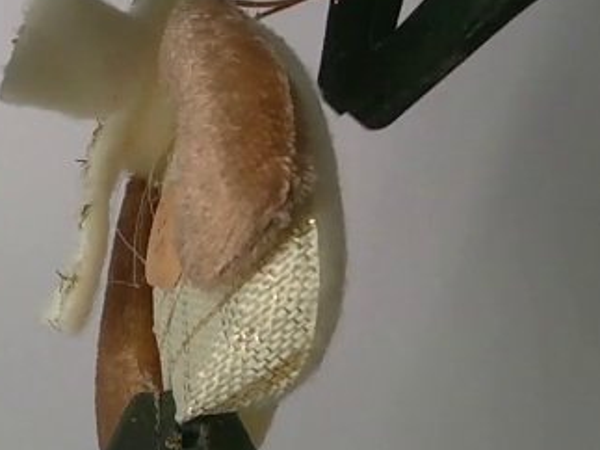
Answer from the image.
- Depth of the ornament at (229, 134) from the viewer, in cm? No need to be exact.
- About 8cm
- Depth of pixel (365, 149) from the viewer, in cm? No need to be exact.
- About 45cm
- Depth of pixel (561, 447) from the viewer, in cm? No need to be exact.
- About 50cm
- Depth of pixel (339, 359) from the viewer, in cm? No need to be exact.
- About 48cm
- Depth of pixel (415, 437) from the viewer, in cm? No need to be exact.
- About 49cm
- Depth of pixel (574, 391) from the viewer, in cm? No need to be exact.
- About 50cm
